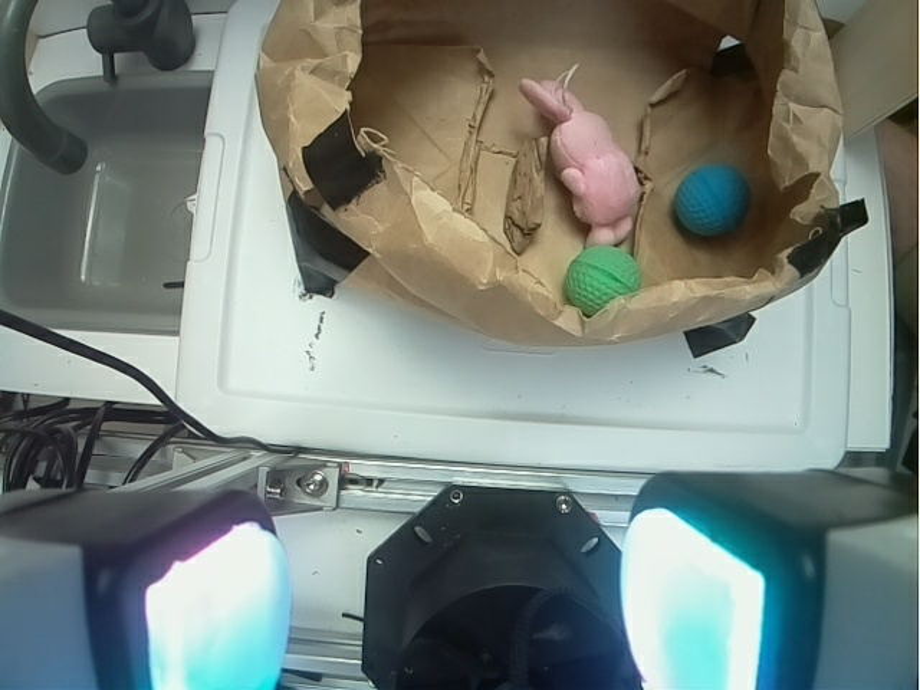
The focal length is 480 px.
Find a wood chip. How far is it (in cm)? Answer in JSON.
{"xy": [525, 203], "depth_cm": 26.8}
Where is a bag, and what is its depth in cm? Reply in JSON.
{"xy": [433, 229], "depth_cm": 16.4}
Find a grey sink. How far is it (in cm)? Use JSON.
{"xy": [101, 203], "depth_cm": 36.2}
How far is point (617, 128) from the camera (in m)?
0.287
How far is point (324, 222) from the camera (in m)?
0.204
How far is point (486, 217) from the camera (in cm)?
28.3
